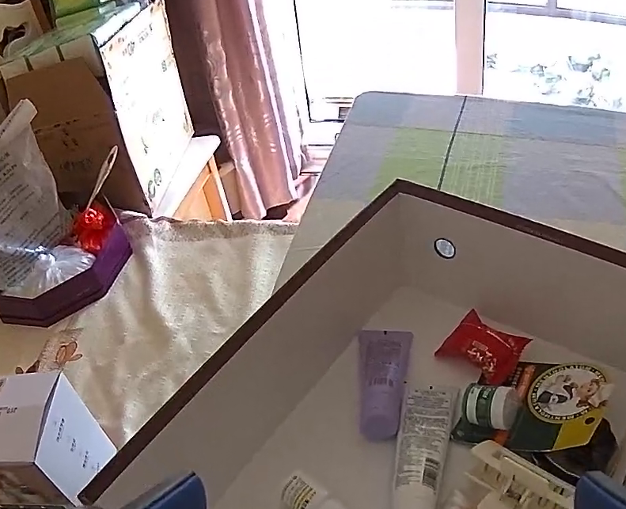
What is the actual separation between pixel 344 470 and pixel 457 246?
0.670 feet

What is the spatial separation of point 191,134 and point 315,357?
1244 millimetres

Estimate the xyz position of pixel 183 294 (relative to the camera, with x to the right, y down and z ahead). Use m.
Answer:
(-0.224, 0.064, 0.999)

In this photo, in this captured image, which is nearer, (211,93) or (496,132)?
(496,132)

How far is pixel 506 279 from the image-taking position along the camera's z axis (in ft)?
1.53

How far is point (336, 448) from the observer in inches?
16.60

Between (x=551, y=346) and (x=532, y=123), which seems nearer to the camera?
(x=551, y=346)

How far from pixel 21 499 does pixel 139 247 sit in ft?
1.96

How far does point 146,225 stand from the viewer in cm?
116.4

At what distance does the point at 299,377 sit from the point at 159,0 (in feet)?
3.94

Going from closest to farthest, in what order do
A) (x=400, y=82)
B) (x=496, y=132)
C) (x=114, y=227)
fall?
(x=496, y=132)
(x=114, y=227)
(x=400, y=82)

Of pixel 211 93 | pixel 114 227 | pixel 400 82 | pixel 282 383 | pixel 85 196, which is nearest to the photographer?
pixel 282 383

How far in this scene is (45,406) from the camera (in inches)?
24.08

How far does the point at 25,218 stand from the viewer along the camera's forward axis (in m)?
1.07

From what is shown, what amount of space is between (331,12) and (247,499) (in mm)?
1860

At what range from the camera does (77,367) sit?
0.91 m

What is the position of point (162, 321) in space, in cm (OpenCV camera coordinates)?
(-25.1, 10.6, 95.8)

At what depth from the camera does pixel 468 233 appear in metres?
0.47

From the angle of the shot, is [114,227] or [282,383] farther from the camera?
[114,227]

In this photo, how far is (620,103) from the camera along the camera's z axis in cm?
198.5

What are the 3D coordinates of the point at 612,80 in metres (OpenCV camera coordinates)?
(1.063, -0.672, 1.897)

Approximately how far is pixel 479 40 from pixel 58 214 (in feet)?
4.46

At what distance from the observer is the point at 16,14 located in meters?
1.29
